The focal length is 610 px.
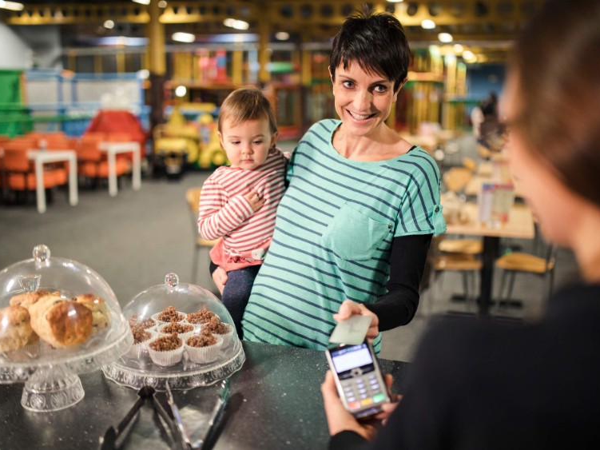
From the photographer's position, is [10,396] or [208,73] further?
[208,73]

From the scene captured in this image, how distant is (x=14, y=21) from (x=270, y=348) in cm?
2040

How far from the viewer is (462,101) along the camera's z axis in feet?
103

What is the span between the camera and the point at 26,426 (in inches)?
49.2

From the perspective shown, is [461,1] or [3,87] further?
[461,1]

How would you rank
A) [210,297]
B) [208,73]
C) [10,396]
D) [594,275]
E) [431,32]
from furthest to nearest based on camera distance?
[431,32], [208,73], [210,297], [10,396], [594,275]

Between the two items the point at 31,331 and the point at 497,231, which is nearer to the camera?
the point at 31,331

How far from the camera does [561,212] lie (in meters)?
0.61

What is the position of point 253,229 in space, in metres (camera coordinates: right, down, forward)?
(-0.15, 0.02, 1.98)

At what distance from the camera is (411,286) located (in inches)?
60.2

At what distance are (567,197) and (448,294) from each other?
5.23 meters

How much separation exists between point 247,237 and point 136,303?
0.49 metres

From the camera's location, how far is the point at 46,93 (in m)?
14.8

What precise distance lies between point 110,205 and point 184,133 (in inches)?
153

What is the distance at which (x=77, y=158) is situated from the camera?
423 inches

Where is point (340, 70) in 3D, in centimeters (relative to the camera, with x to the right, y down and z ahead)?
(11, -41, 161)

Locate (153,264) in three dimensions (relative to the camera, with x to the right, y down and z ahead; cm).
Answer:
(-148, 40, 623)

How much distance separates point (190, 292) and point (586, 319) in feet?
4.04

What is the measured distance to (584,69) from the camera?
541mm

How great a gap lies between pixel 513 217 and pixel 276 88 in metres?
14.4

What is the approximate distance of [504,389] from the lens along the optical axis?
22.9 inches

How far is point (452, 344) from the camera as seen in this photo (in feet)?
2.01

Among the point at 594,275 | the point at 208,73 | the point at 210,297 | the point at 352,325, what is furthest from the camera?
the point at 208,73
